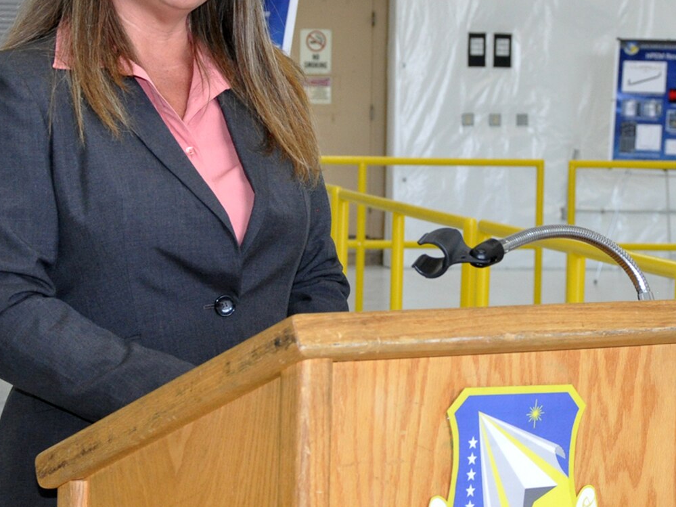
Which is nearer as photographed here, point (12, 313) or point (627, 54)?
point (12, 313)

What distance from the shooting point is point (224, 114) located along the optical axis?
1.78m

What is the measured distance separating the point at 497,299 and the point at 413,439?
8.14 meters

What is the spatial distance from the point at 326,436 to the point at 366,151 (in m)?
10.0

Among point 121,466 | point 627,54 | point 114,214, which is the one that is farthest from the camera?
point 627,54

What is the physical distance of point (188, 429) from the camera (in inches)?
47.0

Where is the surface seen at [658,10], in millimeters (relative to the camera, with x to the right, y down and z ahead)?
(2642, -2004, 10841)

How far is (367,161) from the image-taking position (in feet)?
25.6

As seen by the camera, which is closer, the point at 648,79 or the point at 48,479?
the point at 48,479

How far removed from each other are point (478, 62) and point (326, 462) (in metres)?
9.82

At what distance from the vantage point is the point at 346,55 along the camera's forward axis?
11.0 meters

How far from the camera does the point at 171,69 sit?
1.80 m

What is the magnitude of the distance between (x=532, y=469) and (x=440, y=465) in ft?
0.29

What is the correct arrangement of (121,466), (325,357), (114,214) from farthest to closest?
(114,214) > (121,466) > (325,357)

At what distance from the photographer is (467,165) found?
9.50m

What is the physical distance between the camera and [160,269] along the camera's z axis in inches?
64.4

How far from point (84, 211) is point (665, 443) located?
2.47 ft

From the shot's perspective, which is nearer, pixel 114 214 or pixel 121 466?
pixel 121 466

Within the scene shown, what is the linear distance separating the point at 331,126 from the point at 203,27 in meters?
9.21

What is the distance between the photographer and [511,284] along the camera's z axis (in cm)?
998

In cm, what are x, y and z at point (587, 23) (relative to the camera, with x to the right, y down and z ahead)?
(204, -188, 1076)

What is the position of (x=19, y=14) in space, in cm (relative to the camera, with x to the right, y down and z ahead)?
(-44, -33, 183)

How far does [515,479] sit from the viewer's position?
1147mm
